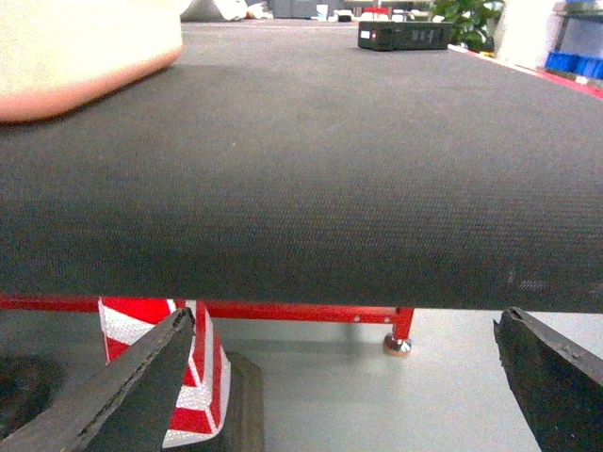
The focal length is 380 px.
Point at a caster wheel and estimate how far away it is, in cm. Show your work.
Location: (394, 347)
Opposite edges: (384, 342), (410, 350)
Apparent size = √((410 − 384)² + (350 − 342)²) = 27 px
Actual size ≈ 7.6 cm
Depth = focal length × actual size / apparent size = 380 × 7.6 / 27 = 107.0 cm
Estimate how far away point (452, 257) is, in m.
0.177
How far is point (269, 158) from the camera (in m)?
0.205
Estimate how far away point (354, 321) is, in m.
1.031
